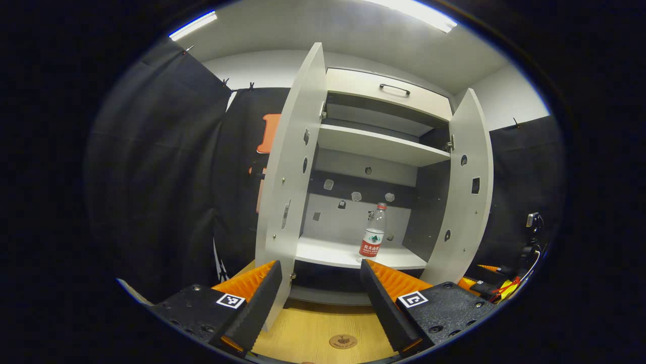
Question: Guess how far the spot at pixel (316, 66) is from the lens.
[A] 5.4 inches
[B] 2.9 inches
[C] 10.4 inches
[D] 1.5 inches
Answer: C

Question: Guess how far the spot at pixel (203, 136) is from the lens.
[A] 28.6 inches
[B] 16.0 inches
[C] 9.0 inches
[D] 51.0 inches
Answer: A

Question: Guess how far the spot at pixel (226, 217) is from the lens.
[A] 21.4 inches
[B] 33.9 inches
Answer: B

